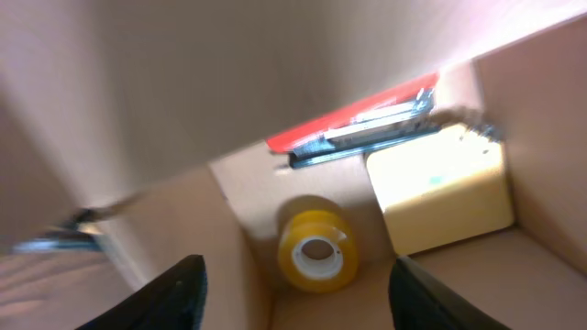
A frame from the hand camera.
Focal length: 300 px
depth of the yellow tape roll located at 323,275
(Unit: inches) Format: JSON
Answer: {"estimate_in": 8.5}
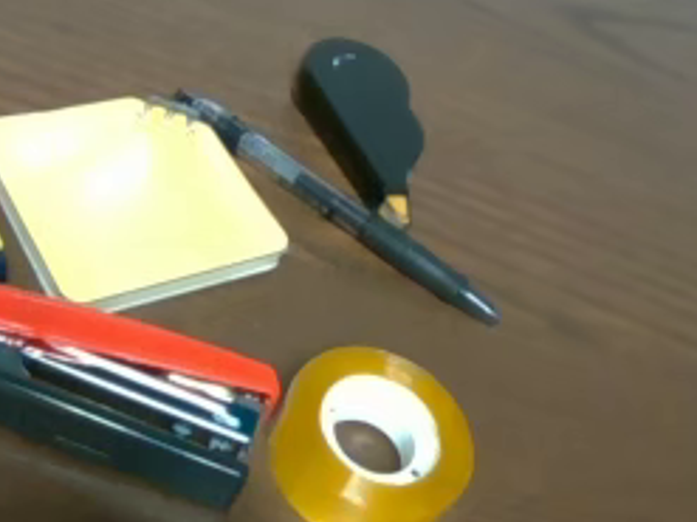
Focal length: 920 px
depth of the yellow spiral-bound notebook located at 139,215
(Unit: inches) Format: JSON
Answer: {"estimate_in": 11.6}
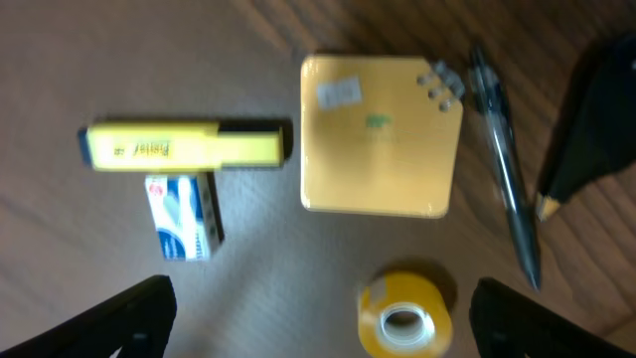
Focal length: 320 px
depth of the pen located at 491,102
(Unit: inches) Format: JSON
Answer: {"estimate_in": 6.2}
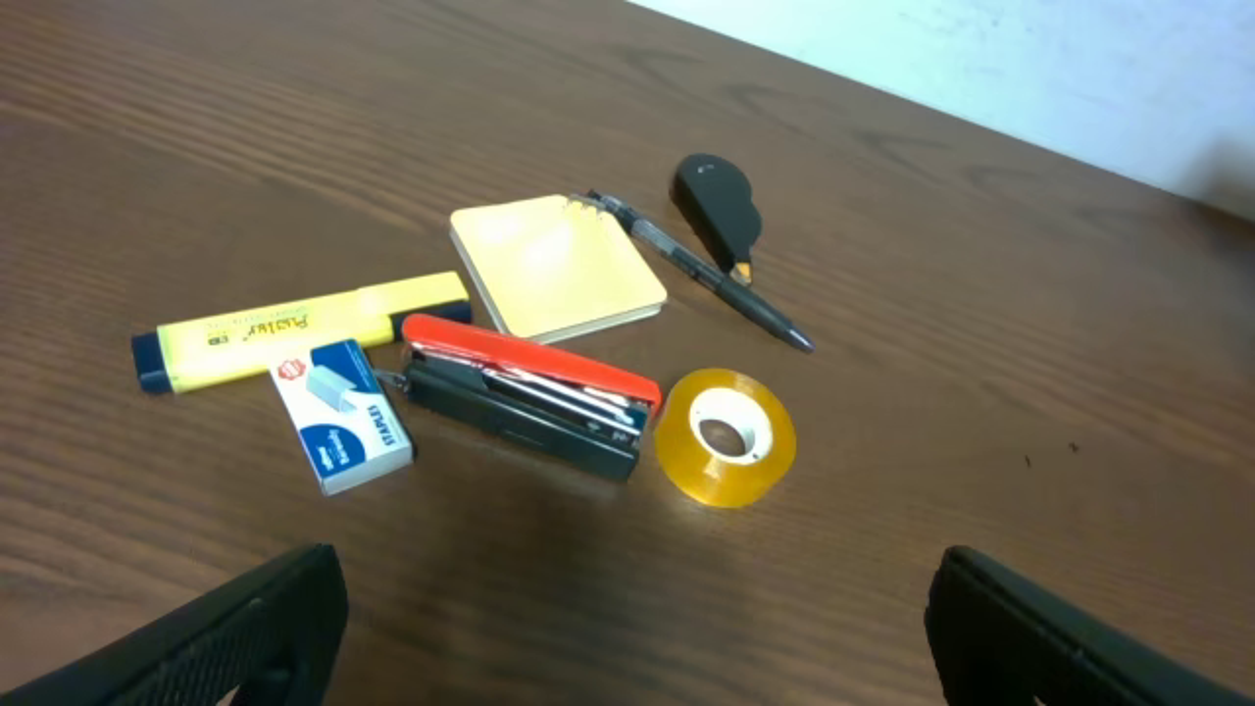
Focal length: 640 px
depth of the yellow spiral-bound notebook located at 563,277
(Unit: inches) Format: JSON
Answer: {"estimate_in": 11.6}
